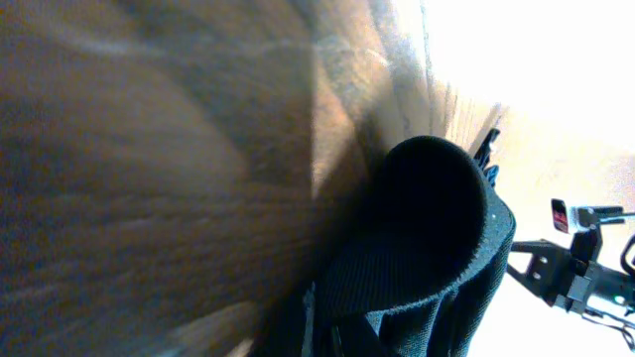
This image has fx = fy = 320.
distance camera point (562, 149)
Around 92.9cm.
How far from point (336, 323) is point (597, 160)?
Around 113.7cm.
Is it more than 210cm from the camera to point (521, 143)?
No.
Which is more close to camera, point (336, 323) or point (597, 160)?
Point (336, 323).
